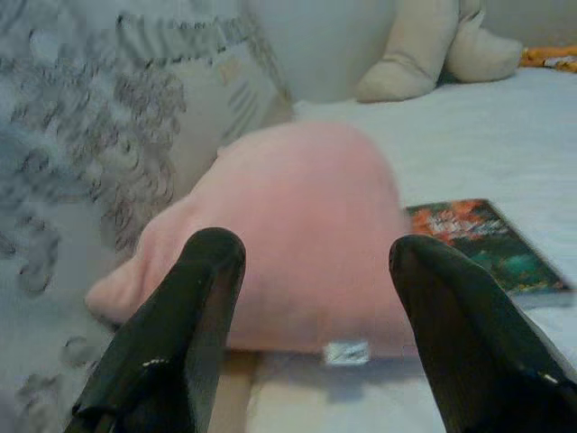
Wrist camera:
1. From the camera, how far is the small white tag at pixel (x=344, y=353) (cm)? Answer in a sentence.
The range from the camera to the small white tag at pixel (x=344, y=353) is 24.4 cm.
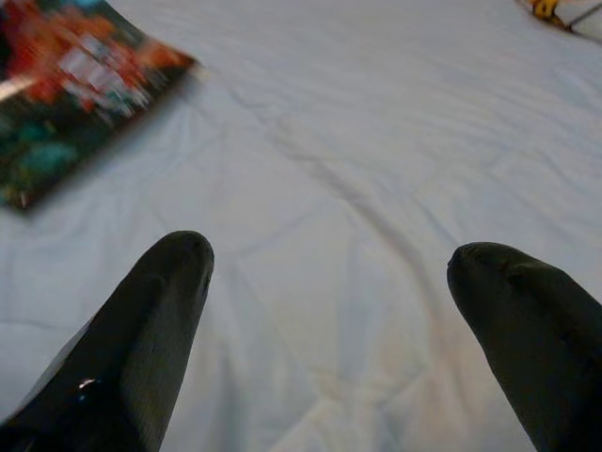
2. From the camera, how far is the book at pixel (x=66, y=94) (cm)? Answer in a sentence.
The range from the camera to the book at pixel (x=66, y=94) is 28.6 cm.
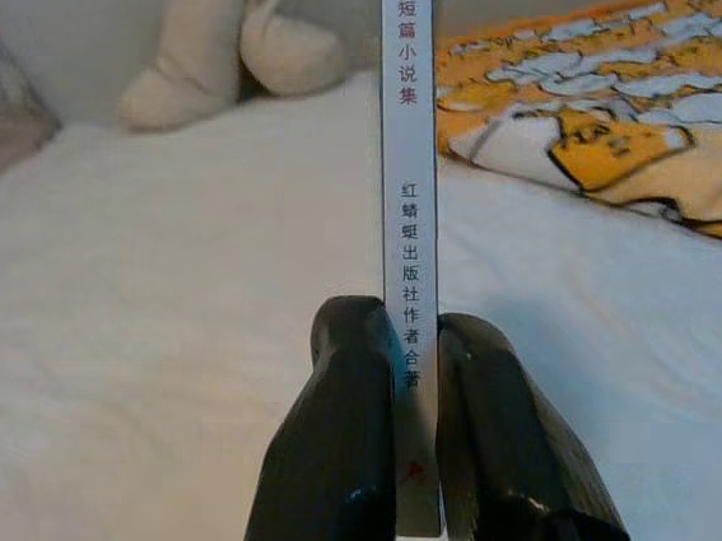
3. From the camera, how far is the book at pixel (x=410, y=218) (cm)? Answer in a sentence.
The range from the camera to the book at pixel (x=410, y=218) is 9.3 cm.
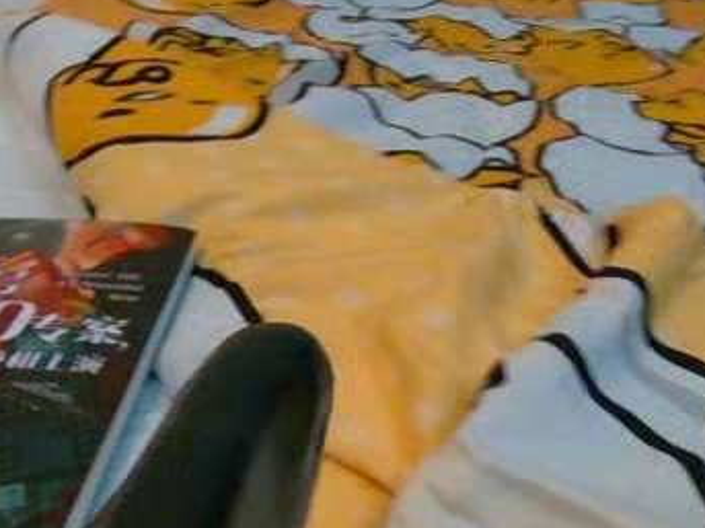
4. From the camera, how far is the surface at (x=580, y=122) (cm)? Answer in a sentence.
The range from the camera to the surface at (x=580, y=122) is 56.9 cm.
